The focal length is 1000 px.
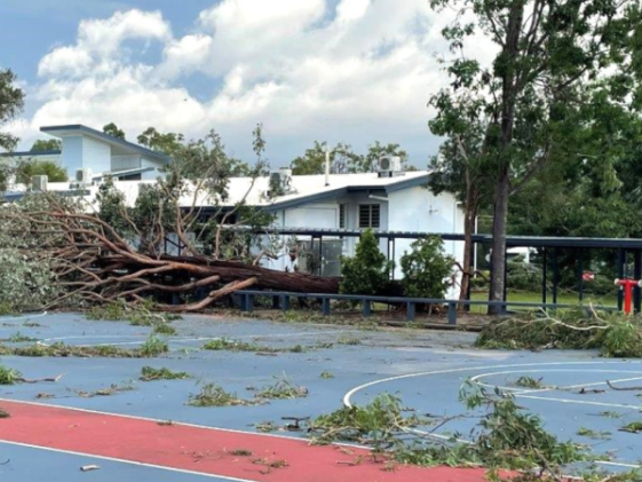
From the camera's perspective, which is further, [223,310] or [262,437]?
[223,310]

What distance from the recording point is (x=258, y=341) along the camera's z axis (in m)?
21.0

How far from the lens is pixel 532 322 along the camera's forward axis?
2135 cm

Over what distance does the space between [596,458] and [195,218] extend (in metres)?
24.0

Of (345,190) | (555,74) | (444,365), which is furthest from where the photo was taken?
(345,190)

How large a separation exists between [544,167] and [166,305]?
11.7 meters

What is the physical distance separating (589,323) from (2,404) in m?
13.1

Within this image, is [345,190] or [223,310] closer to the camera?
[223,310]

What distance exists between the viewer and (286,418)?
11.3 meters

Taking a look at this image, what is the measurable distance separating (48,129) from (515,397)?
51.1 m

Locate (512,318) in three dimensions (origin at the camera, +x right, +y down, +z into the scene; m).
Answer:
(4.06, 1.66, 21.41)

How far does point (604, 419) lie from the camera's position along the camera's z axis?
11920mm

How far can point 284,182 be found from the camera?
39411mm

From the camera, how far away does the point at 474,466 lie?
9003mm

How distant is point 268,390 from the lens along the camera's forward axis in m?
13.1

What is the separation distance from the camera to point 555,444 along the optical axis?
9.20 meters

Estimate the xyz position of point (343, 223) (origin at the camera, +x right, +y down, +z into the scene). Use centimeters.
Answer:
(90, -68, 3949)

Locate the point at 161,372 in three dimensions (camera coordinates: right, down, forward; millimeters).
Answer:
(-2335, 1932, 14603)

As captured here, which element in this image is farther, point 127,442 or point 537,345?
point 537,345

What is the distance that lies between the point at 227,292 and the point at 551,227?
21245 mm

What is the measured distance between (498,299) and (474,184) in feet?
13.8

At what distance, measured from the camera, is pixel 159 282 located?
30.3m

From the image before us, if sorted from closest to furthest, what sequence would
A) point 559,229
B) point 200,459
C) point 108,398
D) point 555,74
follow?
1. point 200,459
2. point 108,398
3. point 555,74
4. point 559,229
